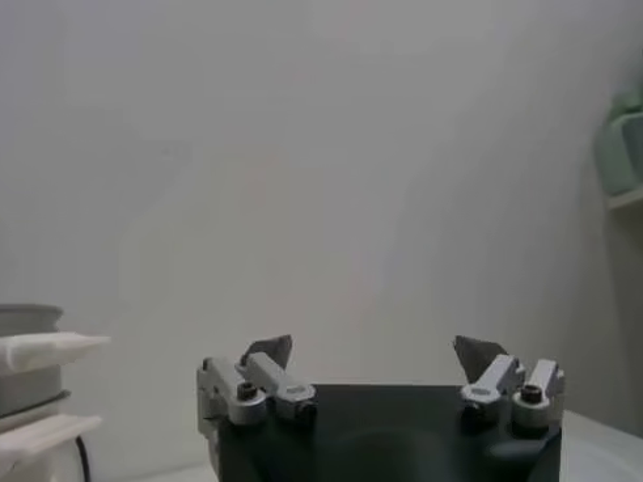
From the lens, point 1,291 is about twenty-six inches away.
From the viewpoint of this photo, point 571,80 is thirty inches away.
From the lens, point 330,208 is about twenty-seven inches away.
The estimated distance from point 1,291 to point 377,189 is twenty-three inches.
Measured point to point, point 571,80 and point 330,208 are twenty-one inches apart.
Point 334,144 has a depth from the camera of twenty-eight inches.
Relative to the camera, point 388,305 sits at a depth of twenty-seven inches.
Judging by eye, point 338,201 is twenty-eight inches from the camera.
